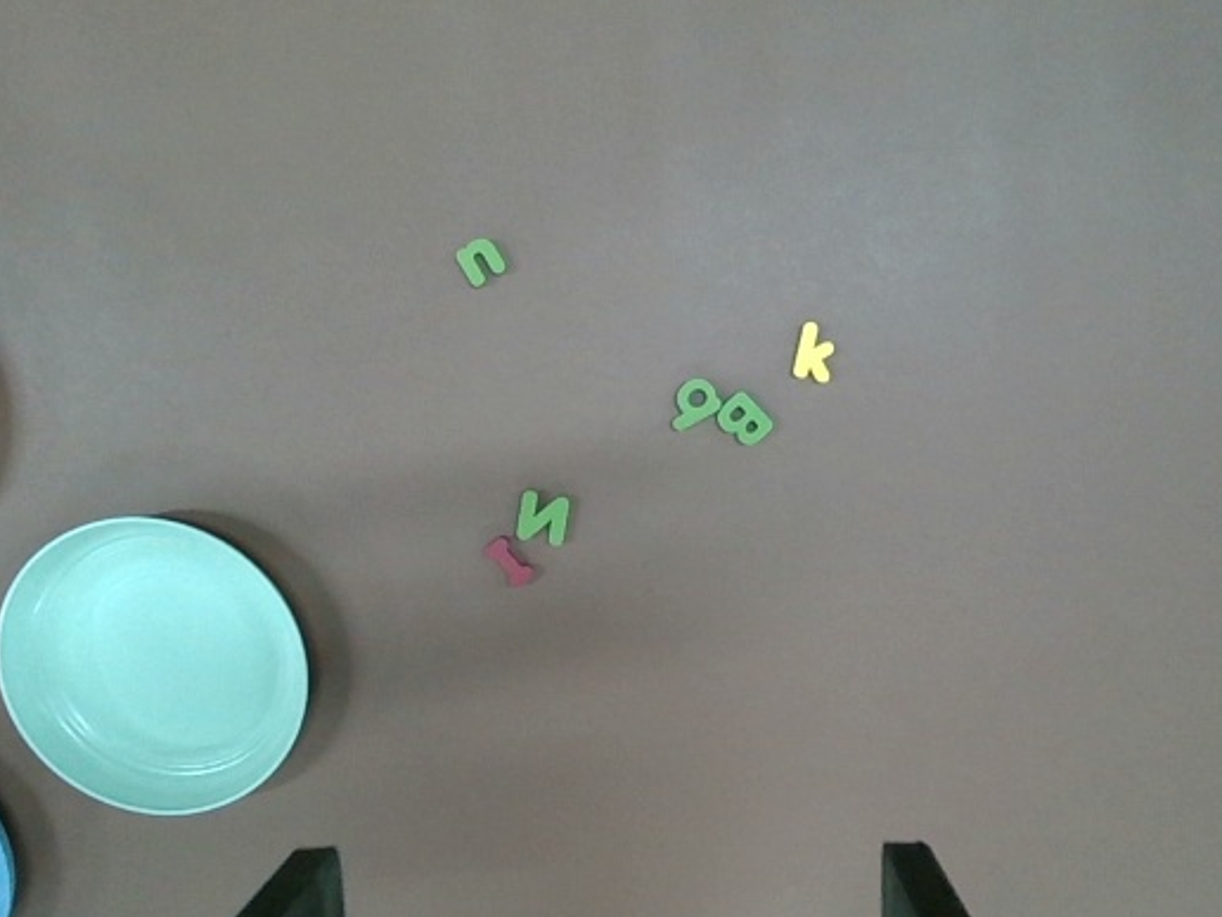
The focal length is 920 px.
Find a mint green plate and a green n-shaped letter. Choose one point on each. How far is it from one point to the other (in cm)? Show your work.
Mint green plate: at (152, 652), depth: about 59.5 cm
Green n-shaped letter: at (557, 515), depth: about 57.7 cm
Offset across the image: about 28.3 cm
Depth offset = 59.5 - 57.7 = 1.8 cm
Straight-line distance = sqrt(offset across the image^2 + depth offset^2) = sqrt(28.3^2 + 1.8^2) = 28.4 cm
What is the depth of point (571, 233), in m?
0.548
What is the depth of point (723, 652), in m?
0.597
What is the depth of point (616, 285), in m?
0.553
